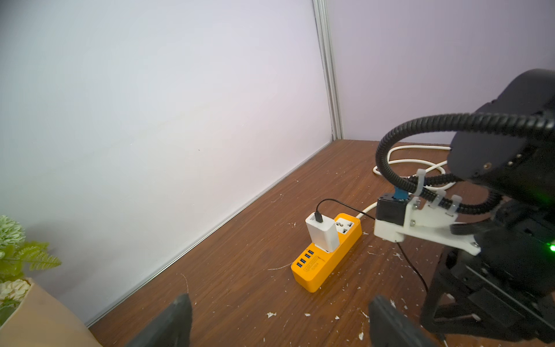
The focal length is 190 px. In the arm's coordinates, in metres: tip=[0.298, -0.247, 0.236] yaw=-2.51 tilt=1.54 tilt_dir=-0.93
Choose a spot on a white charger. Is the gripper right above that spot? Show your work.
White charger: pixel (322, 230)
Spot straight below the gripper: below the image
Gap right in the image ≈ 0.034 m
Gap up in the image ≈ 0.191 m
Image right, in the arm's axes = (cos(yaw), sin(yaw)) = (cos(-2.51), sin(-2.51)) = (-0.807, -0.590)
Image up, in the arm's axes = (-sin(yaw), cos(yaw)) = (0.590, -0.807)
Move = gap right · image right + gap up · image up = 0.034 · (-0.807, -0.590) + 0.191 · (0.590, -0.807) = (0.085, -0.174) m
Target = tip + move = (0.298, -0.247) + (0.085, -0.174) = (0.383, -0.421) m
Distance to move = √(0.085² + (-0.174)²) = 0.194 m
Lined up (within 0.02 m)? 0.194 ≥ 0.02, so no
